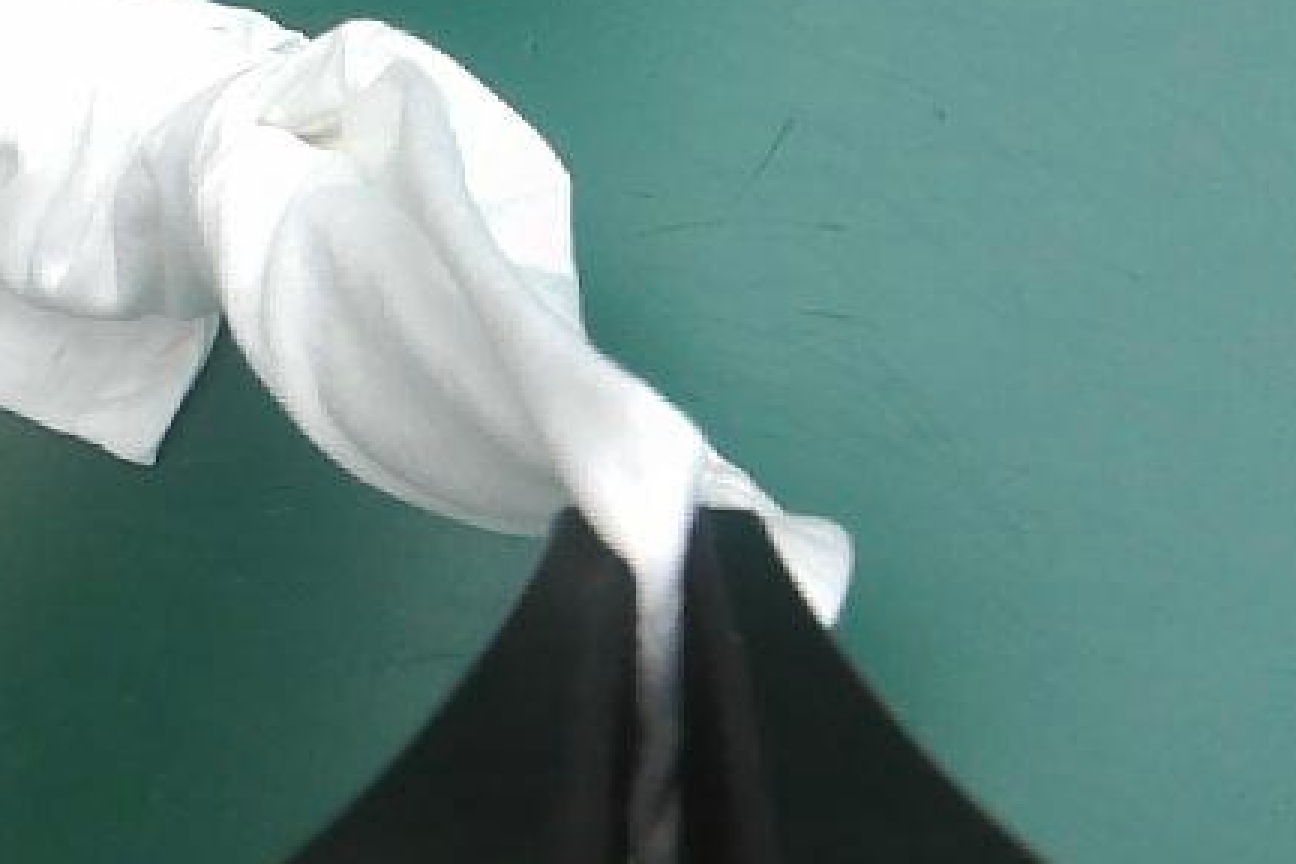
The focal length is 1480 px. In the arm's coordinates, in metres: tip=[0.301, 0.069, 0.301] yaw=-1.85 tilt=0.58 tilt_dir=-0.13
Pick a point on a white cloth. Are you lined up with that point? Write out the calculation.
White cloth: at (16, 160)
Spot straight below the gripper: (740, 572)
Error right in the picture ≈ -0.133 m
Error up in the picture ≈ 0.074 m
Picture right, in the arm's axes = (cos(yaw), sin(yaw)) = (cos(-1.85), sin(-1.85)) = (-0.276, -0.961)
Picture up, in the arm's axes = (-sin(yaw), cos(yaw)) = (0.961, -0.276)
Move = error right × picture right + error up × picture up = -0.133 × (-0.276, -0.961) + 0.074 × (0.961, -0.276) = (0.108, 0.107) m
New position = tip + move = (0.301, 0.069) + (0.108, 0.107) = (0.409, 0.176) m
Distance to move = √(0.108² + 0.107²) = 0.152 m
Lined up (within 0.02 m)? 0.152 ≥ 0.02, so no
